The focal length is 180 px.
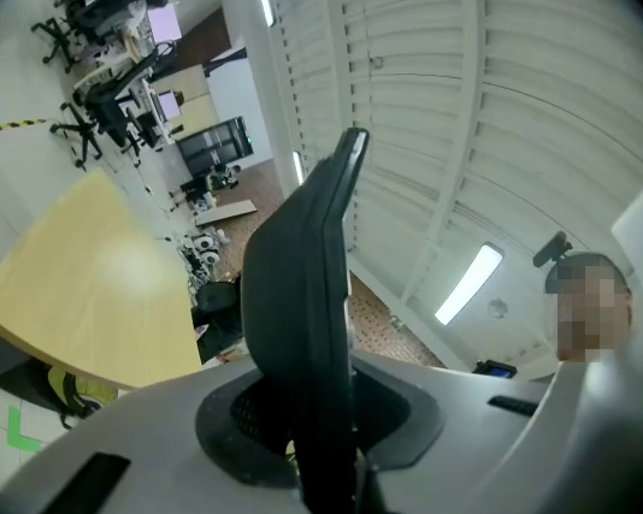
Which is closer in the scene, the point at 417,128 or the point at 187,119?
the point at 417,128

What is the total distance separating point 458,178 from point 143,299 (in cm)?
202.7

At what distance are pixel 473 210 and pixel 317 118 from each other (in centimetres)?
255.0

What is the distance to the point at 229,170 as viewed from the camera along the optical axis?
324.7 centimetres

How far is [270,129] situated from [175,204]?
252.5cm

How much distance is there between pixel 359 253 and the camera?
349.0cm

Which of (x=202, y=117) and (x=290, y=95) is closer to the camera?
(x=290, y=95)

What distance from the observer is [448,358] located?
2005 millimetres

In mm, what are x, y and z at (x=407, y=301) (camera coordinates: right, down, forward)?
(1326, 682, 2636)

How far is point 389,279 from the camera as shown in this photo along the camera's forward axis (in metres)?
2.979

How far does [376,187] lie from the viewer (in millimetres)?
2318

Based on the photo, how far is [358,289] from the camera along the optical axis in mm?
2938

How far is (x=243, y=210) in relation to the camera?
15.818ft

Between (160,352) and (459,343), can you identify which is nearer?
(160,352)

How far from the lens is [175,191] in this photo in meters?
2.895

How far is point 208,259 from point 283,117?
3313mm

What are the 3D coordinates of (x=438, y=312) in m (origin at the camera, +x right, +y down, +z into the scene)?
(1.291, 0.603, 1.779)
